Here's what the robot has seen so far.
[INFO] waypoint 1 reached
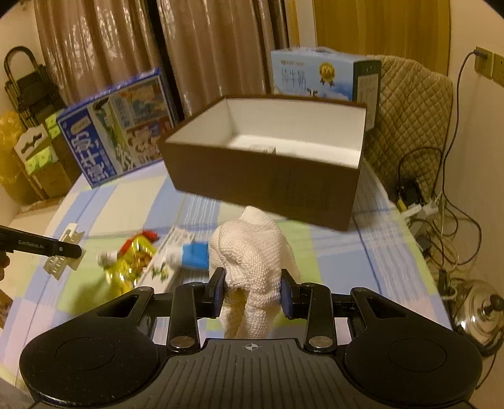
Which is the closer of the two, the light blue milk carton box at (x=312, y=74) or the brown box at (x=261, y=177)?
the brown box
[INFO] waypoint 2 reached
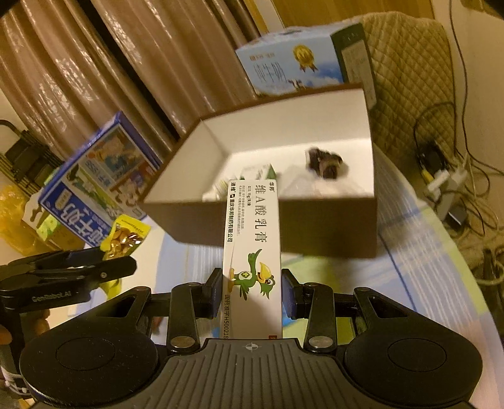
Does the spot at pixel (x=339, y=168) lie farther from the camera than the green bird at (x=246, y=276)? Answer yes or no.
yes
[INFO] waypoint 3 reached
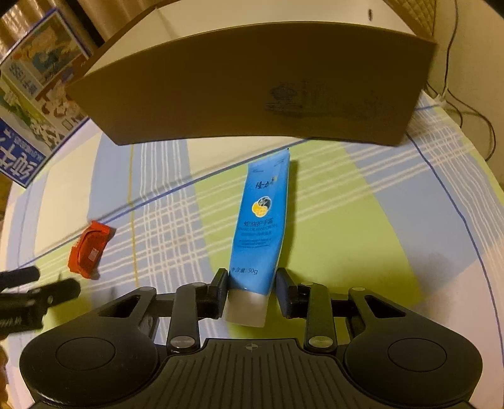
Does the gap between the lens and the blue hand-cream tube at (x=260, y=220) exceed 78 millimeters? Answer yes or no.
yes
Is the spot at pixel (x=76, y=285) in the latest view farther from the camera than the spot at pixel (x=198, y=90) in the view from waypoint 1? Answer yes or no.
no
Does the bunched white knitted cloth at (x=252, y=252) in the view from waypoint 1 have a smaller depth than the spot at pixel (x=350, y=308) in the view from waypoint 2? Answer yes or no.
no
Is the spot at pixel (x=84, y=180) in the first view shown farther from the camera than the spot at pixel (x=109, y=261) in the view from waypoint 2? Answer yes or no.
yes
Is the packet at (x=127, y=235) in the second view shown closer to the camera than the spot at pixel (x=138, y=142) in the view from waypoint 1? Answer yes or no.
yes
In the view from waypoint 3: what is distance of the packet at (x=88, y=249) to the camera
204 millimeters
